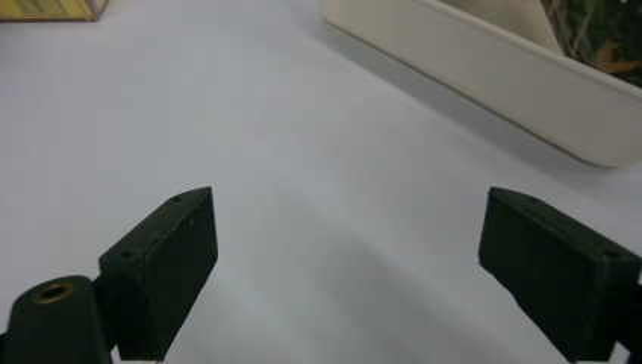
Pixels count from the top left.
**Question:** how much farther is the spot at pixel (514, 176) compared to the spot at pixel (168, 246)
(in centimeters)
**Answer:** 9.7 centimeters

**Question:** Report the depth value at the spot at pixel (214, 34). (in centimeters)
**Answer:** 23.6 centimeters

**Question:** Determine the distance from the spot at pixel (323, 37) to the spot at pixel (514, 176). (in centimeters)
**Answer:** 15.3 centimeters

